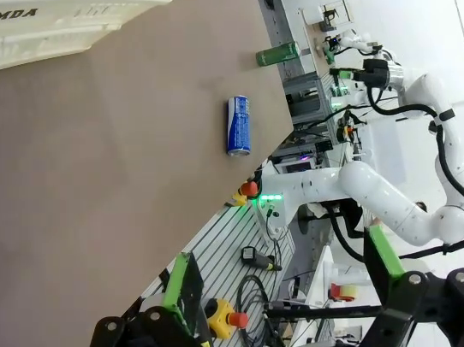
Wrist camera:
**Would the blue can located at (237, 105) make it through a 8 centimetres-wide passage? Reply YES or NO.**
YES.

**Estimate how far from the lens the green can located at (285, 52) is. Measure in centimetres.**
91.2 centimetres from the camera.

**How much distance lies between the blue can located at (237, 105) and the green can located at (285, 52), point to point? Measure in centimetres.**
~31.4 centimetres

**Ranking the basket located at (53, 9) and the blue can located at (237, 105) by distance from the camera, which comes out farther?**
The blue can is further away.

